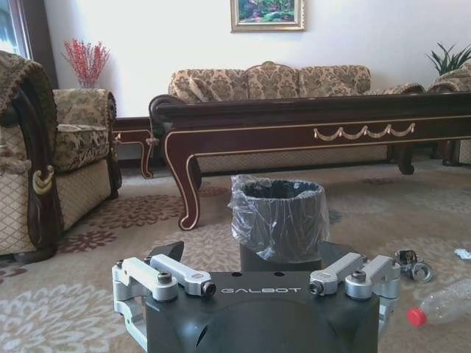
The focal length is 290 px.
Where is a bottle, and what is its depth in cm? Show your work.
Position in the image: (444, 306)
Opposite edges: (436, 292), (450, 321)
Size in the image = √((450 − 436)² + (321 − 292)²) = 32 px
Physical size ≈ 6.5 cm
Distance from the camera = focal length × physical size ÷ size in the image = 290 × 6.5 ÷ 32 = 58.9 cm
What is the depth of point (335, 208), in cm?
137.6
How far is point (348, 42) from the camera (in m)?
3.144
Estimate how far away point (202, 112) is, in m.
1.095
